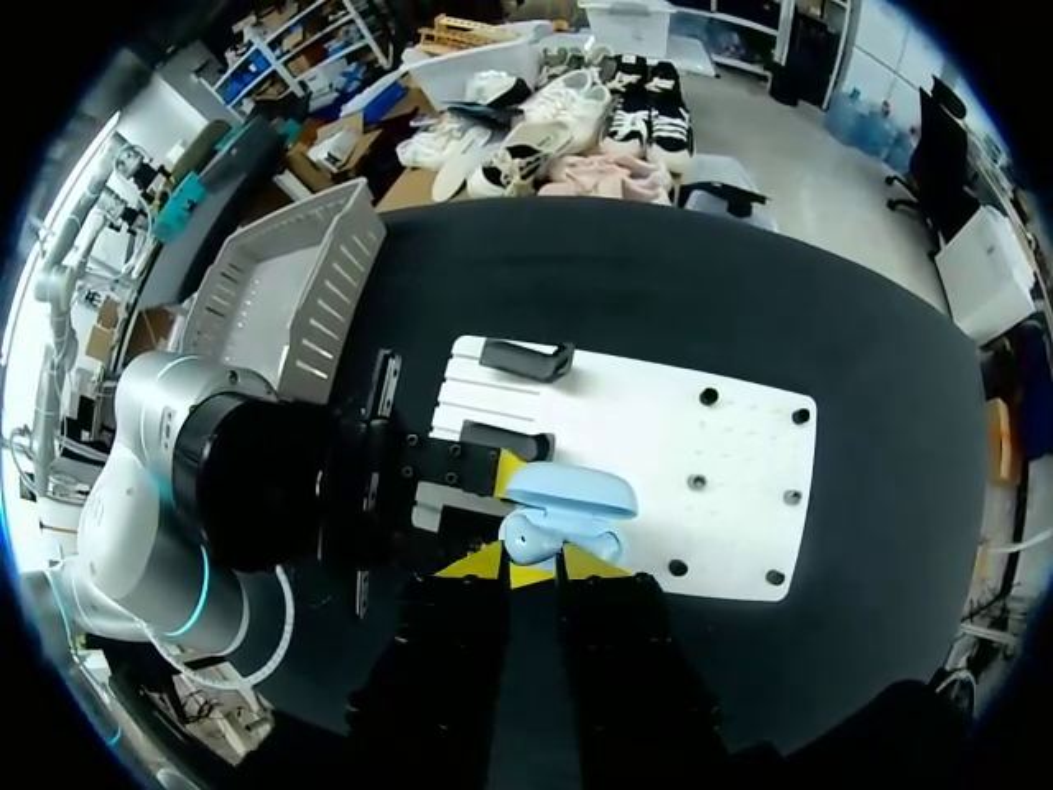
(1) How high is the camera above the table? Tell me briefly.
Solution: The camera is at 24.9 centimeters.
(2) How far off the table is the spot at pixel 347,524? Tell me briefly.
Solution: It's 12.3 centimeters up.
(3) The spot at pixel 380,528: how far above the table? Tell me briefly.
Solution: Its height is 11.8 centimeters.
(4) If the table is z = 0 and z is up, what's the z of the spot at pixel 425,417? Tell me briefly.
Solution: It's 0.0 centimeters up.
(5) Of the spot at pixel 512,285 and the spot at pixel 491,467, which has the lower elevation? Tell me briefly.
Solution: The spot at pixel 512,285 is lower.
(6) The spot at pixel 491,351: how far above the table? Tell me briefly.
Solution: Its height is 3.5 centimeters.
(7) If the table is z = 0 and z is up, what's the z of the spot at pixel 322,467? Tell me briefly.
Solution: Its height is 13.1 centimeters.
